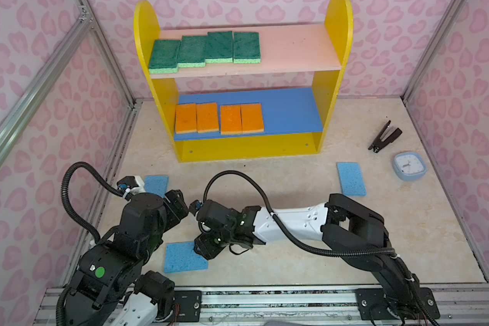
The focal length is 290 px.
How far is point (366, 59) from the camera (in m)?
1.123
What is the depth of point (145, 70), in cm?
71.0
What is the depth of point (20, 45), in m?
0.705
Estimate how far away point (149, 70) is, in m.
0.715
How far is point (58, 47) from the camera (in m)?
0.821
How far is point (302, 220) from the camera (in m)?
0.547
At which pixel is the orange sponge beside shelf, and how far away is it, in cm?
(252, 120), 95.0 cm
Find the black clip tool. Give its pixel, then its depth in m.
(379, 143), 1.050 m
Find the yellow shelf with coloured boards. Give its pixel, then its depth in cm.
(274, 88), 121.8 cm
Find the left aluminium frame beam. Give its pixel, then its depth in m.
(68, 45), 0.826 m
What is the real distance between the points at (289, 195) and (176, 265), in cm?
40.1
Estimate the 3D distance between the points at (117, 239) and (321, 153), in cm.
73.5
